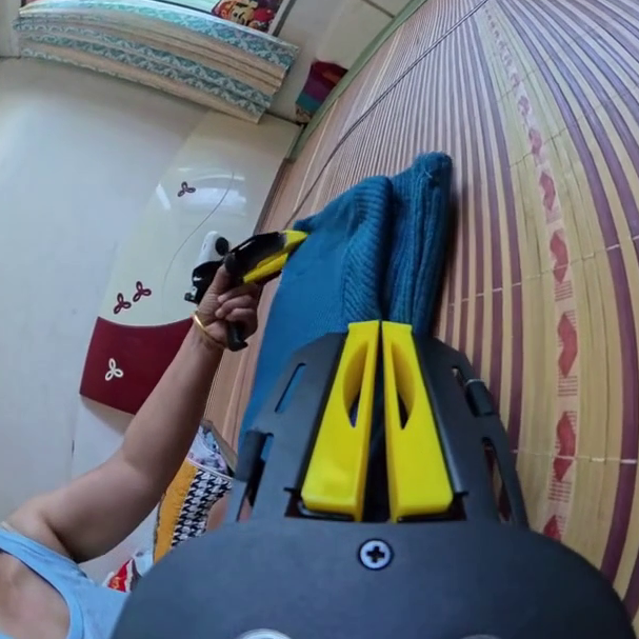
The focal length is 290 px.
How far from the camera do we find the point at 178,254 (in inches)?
55.78

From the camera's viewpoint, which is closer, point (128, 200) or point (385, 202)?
point (385, 202)

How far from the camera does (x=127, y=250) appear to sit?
1.362 m

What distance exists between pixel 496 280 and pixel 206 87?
2182 millimetres

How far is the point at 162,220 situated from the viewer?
4.722ft

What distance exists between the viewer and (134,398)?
1.216m

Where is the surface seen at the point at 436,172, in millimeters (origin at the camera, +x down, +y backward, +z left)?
(-105, -181, -78)

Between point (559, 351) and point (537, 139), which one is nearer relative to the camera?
point (559, 351)

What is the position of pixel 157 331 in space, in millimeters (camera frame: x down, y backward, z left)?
(49, -1307, 773)

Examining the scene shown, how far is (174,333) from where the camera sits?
52.25 inches

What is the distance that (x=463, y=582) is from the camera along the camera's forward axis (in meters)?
0.034

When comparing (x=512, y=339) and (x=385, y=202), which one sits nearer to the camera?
(x=512, y=339)

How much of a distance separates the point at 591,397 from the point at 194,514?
1.008m

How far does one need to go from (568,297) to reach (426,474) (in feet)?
0.317

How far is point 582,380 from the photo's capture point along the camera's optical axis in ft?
0.259

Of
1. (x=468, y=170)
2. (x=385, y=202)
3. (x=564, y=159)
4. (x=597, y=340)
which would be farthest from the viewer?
(x=385, y=202)

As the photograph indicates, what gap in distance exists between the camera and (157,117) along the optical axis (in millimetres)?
1558

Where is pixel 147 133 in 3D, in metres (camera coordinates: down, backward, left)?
(-1.166, -1.528, 1.148)

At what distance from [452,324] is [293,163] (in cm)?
175.3

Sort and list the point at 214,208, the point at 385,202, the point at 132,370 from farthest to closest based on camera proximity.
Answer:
the point at 214,208 → the point at 132,370 → the point at 385,202

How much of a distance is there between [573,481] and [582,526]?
1.8cm

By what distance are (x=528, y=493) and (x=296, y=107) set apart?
219.3cm

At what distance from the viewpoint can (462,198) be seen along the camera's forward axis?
0.182 meters
